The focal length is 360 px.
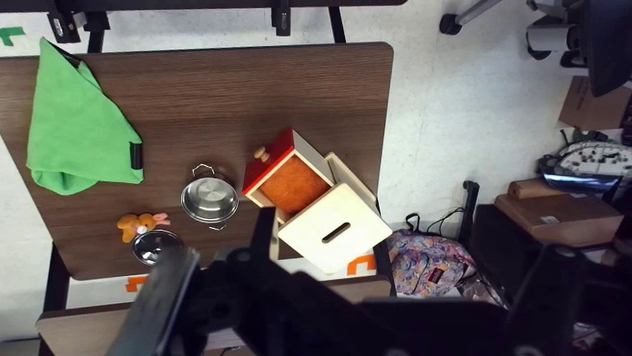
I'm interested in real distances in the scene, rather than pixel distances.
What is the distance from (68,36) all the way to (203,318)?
0.456m

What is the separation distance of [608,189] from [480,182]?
0.625m

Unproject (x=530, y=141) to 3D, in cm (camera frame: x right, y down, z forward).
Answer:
(94.0, -16.9, 160.0)

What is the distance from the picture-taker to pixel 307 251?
63.5 centimetres

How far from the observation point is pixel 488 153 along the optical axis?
1.601 metres

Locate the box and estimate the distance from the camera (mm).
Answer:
(331,214), 599 mm

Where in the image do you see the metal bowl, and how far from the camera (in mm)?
(210,200), 682 mm

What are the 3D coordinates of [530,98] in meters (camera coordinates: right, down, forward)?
(0.871, -0.332, 1.482)

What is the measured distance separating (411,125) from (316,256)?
981 millimetres

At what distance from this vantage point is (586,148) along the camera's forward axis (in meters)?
1.588

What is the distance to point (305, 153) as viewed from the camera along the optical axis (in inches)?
22.81

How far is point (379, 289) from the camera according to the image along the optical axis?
705mm

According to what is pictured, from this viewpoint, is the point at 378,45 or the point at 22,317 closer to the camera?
the point at 378,45

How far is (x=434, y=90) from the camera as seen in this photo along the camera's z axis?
1405 millimetres

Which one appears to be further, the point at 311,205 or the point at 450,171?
the point at 450,171

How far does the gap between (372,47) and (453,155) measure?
1.140 metres

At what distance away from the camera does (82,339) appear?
635mm

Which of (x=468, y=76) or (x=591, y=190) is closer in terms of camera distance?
(x=468, y=76)

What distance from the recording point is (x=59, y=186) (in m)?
0.590
